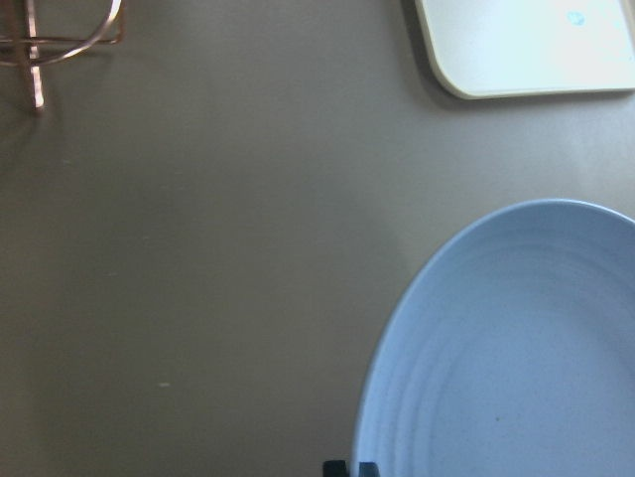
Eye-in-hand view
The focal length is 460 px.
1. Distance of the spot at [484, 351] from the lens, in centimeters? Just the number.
20.2
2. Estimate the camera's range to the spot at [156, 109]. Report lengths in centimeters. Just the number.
28.0
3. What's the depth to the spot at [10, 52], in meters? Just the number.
0.252
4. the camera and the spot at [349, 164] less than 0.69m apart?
yes
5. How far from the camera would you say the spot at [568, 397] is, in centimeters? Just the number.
20.8
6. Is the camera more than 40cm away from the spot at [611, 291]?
no
